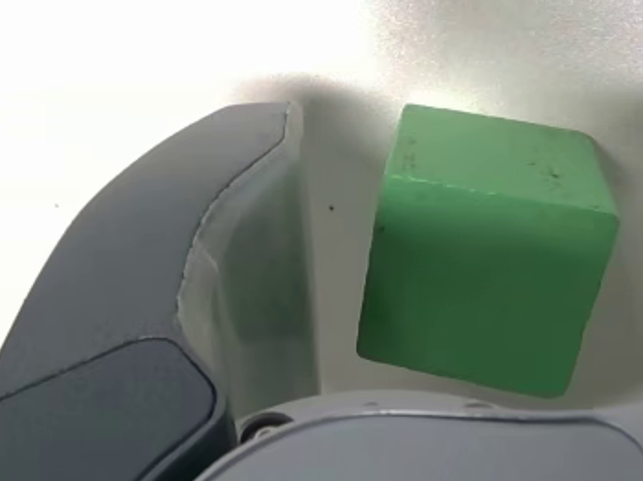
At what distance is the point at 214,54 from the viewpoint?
0.16 metres

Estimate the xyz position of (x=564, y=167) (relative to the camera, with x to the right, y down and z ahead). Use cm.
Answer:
(4.5, -1.4, 13.3)

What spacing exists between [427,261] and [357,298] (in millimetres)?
57

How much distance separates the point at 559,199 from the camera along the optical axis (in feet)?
0.40

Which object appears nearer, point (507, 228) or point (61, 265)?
point (61, 265)

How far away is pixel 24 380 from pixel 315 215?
106 mm

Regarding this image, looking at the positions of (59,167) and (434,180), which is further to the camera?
(59,167)

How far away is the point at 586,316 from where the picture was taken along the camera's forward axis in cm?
12.7

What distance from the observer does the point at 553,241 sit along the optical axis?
0.12 m

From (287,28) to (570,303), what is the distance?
8.1cm

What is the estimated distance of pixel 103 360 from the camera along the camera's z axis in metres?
0.07

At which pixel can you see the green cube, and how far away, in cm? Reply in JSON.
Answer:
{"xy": [484, 257], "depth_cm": 12.6}

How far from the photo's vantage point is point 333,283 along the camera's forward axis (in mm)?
182

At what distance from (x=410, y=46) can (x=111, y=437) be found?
0.11m

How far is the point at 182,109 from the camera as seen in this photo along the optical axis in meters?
0.17

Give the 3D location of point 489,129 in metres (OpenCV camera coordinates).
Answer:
(0.034, -0.023, 0.147)

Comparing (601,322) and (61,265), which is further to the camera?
(601,322)

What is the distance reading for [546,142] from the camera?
14.3 centimetres
